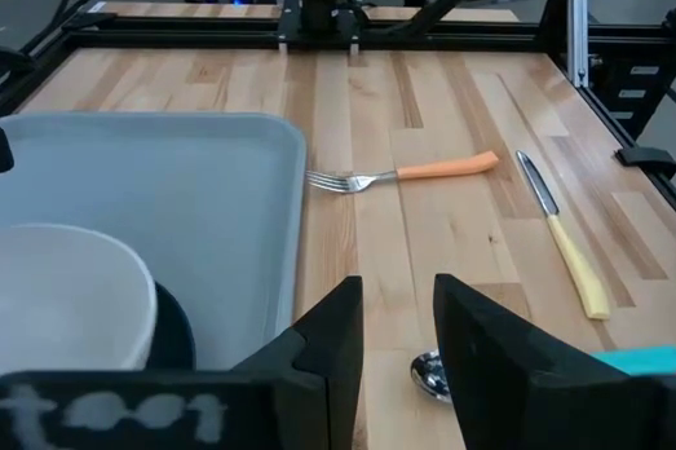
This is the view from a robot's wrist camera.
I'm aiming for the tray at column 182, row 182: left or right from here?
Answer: Left
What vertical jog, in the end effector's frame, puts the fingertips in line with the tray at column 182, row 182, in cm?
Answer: 5.0 cm down
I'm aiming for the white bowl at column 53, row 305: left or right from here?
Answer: Left
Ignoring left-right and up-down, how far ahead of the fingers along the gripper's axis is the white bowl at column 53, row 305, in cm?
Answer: 13.1 cm
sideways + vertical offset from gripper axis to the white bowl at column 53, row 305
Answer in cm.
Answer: 20.7 cm to the left, then 8.4 cm down
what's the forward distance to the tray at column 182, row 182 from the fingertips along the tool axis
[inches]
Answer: 11.9 in
